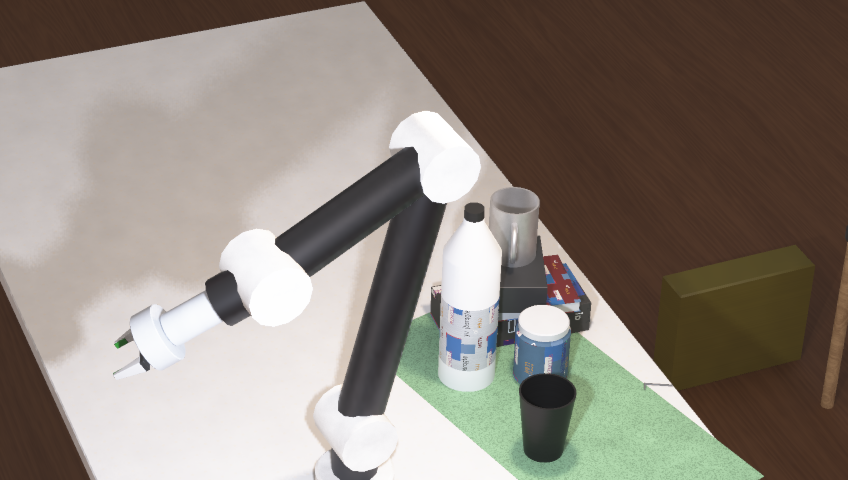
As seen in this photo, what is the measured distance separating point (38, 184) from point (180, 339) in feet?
3.52

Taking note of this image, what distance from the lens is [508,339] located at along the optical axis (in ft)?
11.70

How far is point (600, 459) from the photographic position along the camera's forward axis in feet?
11.00

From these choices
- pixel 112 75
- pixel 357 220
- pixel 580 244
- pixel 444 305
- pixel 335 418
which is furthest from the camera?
pixel 580 244

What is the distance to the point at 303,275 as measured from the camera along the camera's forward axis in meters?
2.87

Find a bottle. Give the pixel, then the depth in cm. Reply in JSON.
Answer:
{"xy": [469, 304], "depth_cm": 337.8}

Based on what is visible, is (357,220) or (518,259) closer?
(357,220)

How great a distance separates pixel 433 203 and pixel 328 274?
2.353ft

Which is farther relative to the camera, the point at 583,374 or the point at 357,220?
the point at 583,374

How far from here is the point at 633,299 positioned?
5208mm

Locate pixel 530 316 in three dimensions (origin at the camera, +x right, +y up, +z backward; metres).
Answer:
(0.162, -0.116, -3.451)

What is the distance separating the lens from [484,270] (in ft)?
10.98

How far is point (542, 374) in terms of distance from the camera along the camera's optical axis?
10.943ft

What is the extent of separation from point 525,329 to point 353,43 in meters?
1.07

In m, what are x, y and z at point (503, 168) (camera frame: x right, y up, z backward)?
(0.197, 0.178, -5.637)

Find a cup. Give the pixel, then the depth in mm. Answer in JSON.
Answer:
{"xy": [545, 415], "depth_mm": 3278}

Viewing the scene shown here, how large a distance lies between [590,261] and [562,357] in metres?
1.89

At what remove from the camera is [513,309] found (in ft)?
11.52

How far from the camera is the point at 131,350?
3535 millimetres
